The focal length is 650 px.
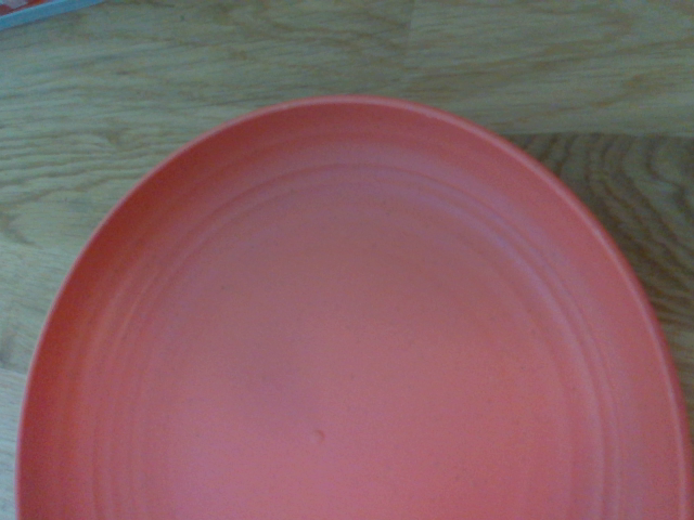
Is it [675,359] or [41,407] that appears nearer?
[675,359]

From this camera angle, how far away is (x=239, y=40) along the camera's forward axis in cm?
25.4

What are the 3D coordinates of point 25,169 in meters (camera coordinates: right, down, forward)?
(-0.139, -0.040, 0.287)

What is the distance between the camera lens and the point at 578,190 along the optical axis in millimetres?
195

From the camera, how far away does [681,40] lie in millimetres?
191

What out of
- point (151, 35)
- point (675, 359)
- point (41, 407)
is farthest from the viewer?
point (151, 35)

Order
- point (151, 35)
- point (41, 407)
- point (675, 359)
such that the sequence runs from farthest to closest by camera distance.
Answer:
point (151, 35) > point (41, 407) > point (675, 359)

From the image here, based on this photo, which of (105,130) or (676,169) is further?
(105,130)

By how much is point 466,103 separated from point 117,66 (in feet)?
0.499

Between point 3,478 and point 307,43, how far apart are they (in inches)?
8.11

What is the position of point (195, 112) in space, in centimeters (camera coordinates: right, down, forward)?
(-5.9, -5.8, 25.6)

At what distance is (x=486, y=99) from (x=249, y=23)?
10.0cm

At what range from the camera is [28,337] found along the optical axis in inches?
10.56

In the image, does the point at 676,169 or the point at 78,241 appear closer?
the point at 676,169

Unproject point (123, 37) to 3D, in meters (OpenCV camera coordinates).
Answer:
(-0.094, -0.094, 0.279)

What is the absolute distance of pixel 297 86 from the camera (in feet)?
0.786

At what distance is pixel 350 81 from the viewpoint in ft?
0.759

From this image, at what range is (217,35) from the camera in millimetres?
259

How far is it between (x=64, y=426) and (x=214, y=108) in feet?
0.414

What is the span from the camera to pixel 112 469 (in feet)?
0.725

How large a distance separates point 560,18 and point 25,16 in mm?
233

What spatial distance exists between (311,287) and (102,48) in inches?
6.08

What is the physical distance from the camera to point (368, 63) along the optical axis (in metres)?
0.230
